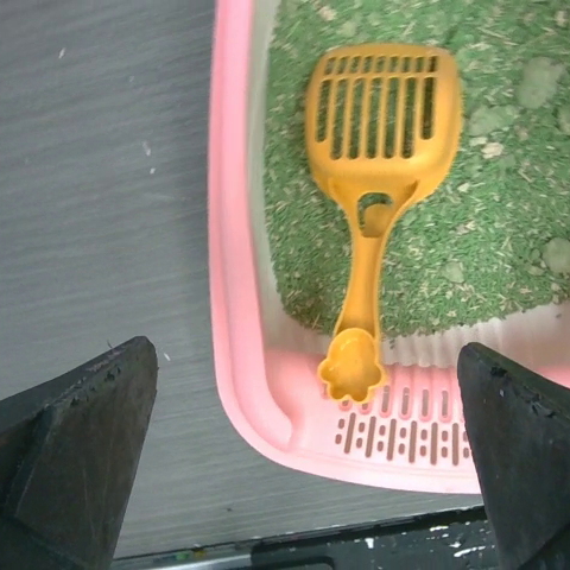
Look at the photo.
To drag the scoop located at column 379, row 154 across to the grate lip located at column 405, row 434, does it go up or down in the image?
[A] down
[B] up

A

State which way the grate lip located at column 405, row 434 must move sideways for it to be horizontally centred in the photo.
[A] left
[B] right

A

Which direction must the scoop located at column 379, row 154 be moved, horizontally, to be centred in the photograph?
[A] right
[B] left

B

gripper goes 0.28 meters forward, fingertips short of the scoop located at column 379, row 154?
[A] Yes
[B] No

B

